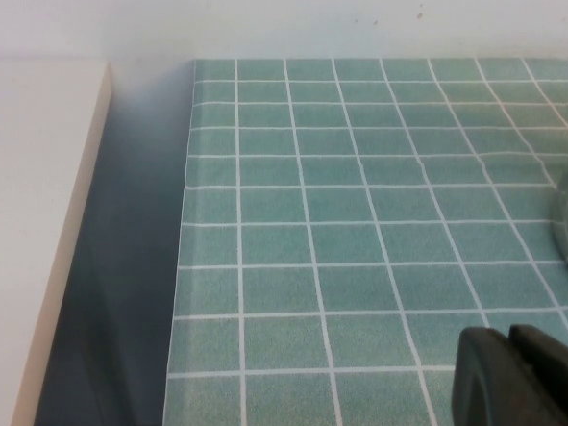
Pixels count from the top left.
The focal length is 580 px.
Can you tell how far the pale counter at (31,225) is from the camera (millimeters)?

411 millimeters

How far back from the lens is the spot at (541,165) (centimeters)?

49.1 centimeters

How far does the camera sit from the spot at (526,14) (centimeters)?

60.8 centimeters

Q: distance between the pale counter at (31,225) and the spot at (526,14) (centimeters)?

51.6 centimeters

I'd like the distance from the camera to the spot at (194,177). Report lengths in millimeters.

457 millimeters

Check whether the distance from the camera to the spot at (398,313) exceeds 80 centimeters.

No

